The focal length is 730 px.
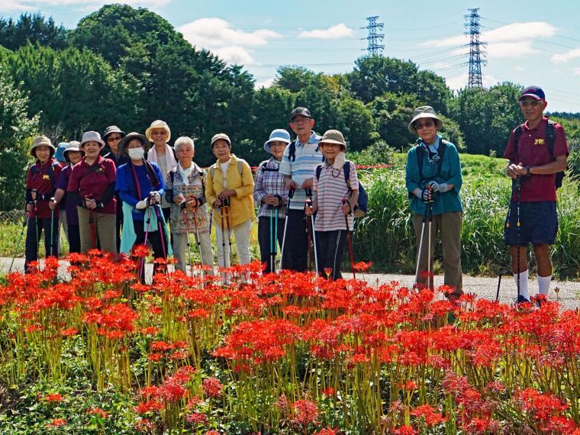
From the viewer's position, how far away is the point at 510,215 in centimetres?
762

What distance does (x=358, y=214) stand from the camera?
7952 mm

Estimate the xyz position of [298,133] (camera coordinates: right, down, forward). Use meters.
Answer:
(0.10, -0.96, 8.41)

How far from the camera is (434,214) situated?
774 centimetres

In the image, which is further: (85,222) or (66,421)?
(85,222)

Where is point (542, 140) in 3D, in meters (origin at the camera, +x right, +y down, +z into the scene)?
(2.57, -0.79, 7.39)

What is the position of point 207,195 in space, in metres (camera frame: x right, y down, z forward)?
(-1.02, -0.27, 8.97)

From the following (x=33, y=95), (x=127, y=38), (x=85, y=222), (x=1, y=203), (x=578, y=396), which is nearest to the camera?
(x=578, y=396)

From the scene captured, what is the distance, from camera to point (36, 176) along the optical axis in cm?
1012

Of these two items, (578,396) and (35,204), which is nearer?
(578,396)

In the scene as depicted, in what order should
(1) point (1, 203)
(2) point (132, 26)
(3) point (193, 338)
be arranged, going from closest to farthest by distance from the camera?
(3) point (193, 338), (1) point (1, 203), (2) point (132, 26)

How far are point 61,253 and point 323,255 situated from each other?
721cm

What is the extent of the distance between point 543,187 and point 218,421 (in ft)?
14.7

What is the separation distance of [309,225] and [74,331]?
151 inches

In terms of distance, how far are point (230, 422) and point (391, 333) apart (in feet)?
3.87

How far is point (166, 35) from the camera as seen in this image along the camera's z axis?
75.1m

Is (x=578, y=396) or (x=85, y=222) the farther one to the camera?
(x=85, y=222)

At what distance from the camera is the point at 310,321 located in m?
5.61

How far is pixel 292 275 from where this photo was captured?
5774 mm

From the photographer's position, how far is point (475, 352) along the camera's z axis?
12.9 feet

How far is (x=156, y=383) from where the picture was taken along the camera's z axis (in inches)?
211

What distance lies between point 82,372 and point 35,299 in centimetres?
70

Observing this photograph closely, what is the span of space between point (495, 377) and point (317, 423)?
1369 millimetres
